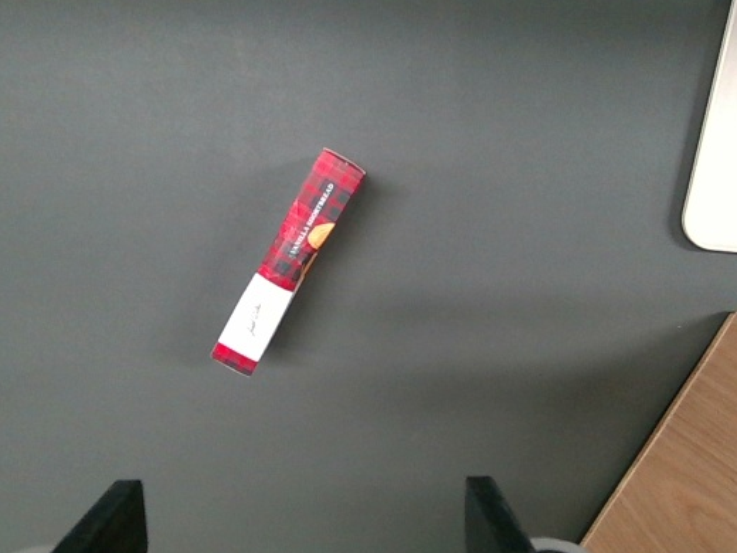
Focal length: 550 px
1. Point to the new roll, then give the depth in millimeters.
I can't tell, because I don't see any new roll.
2. Find the depth of the spot at pixel (x=116, y=358). Tell me briefly.
Close to 561mm.
